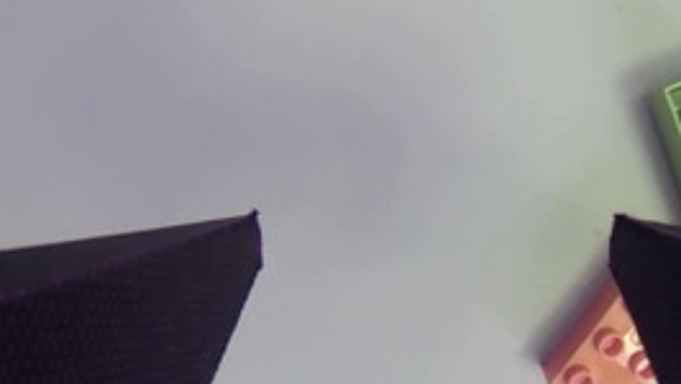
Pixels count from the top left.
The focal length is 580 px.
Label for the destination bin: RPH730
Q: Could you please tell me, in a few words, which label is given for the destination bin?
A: The label is RPH730.
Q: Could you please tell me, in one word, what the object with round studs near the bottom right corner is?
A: Brick
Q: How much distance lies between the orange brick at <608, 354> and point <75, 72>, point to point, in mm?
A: 233
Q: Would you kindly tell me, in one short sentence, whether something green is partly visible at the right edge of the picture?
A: Yes, something green is partly visible at the right edge.
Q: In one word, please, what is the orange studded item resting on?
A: Surface
